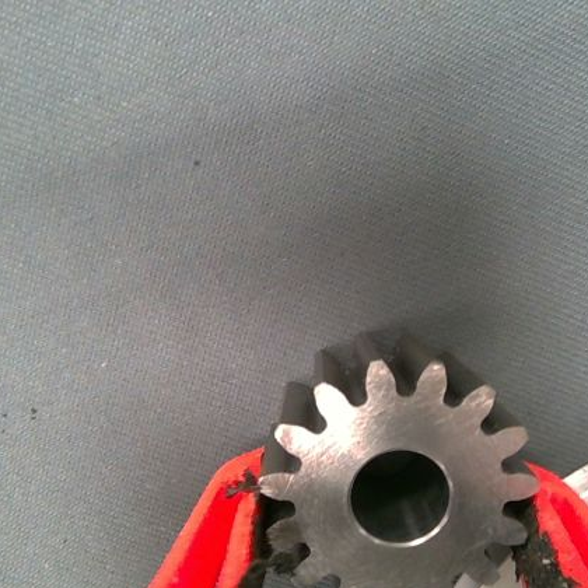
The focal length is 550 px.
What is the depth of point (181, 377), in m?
0.105
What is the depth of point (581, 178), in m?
0.103
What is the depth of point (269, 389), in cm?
10.6
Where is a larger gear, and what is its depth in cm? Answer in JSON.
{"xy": [401, 486], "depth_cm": 8.7}
